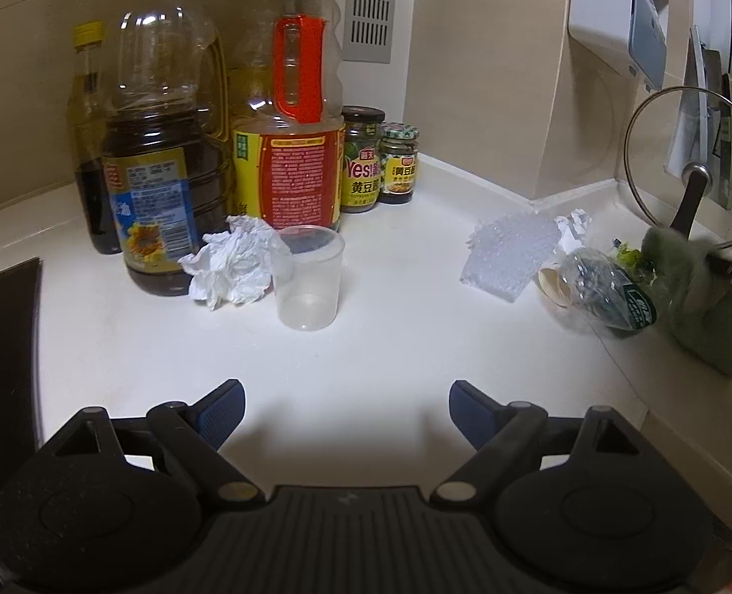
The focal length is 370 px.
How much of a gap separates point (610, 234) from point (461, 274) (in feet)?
1.202

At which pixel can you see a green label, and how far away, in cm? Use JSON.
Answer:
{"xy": [639, 305], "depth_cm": 29.4}

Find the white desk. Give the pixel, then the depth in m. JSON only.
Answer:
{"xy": [382, 338], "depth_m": 0.283}

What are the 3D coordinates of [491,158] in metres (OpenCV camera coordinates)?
(0.156, -0.170, 0.423)

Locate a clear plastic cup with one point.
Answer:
(309,277)

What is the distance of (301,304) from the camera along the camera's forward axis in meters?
0.272

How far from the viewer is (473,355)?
27.6cm

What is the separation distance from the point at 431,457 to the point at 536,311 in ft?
0.628

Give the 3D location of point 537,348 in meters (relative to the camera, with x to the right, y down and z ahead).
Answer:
(0.143, 0.043, 0.287)

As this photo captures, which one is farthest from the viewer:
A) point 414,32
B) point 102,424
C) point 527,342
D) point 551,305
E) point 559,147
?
point 414,32

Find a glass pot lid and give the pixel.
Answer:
(690, 167)

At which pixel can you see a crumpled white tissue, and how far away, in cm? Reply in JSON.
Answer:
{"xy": [232, 265], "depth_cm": 27.0}

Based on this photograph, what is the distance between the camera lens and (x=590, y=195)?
517 millimetres

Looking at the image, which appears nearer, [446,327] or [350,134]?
[446,327]

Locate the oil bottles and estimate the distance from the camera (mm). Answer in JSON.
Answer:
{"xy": [167, 177], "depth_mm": 233}

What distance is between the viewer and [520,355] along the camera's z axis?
279mm

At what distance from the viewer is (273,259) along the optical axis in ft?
0.865

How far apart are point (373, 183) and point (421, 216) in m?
0.078

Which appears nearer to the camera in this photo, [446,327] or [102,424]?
[102,424]

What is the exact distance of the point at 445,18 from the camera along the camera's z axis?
381mm

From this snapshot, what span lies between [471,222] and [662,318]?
26.9 cm

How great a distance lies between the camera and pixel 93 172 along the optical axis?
0.940 feet

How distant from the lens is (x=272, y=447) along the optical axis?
19.9cm
